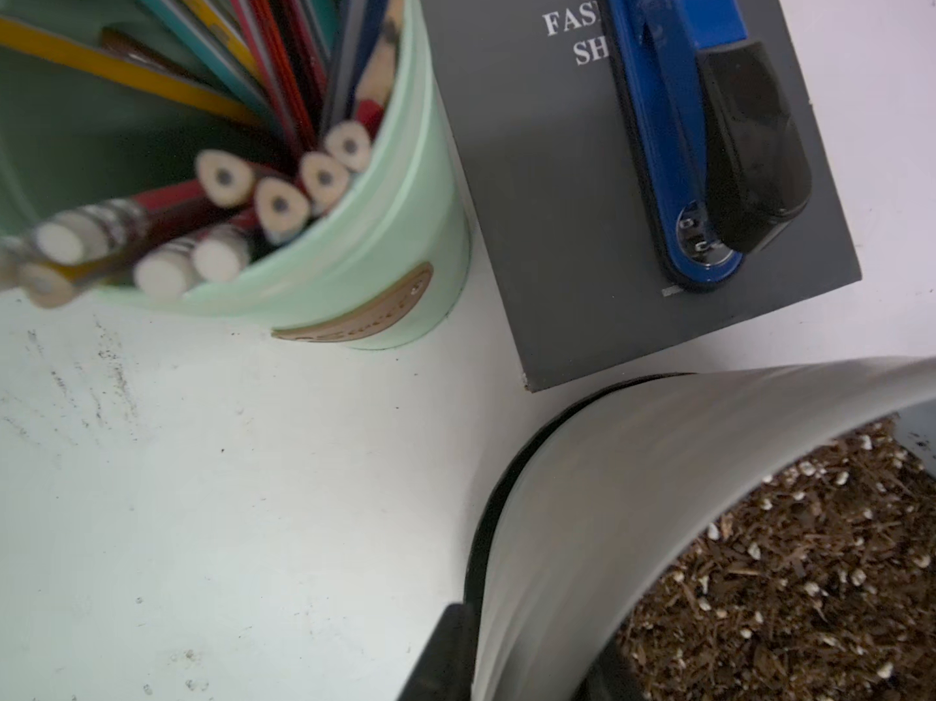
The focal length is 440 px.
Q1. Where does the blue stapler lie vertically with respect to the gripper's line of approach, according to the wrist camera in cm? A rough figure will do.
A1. up 8

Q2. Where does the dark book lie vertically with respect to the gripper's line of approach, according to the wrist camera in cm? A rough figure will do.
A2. up 5

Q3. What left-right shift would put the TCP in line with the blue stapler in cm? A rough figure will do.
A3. right 7

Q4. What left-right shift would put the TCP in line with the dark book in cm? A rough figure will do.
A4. right 1

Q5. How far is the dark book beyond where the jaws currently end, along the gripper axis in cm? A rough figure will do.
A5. 15

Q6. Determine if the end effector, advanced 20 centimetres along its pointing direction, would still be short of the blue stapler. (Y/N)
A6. N

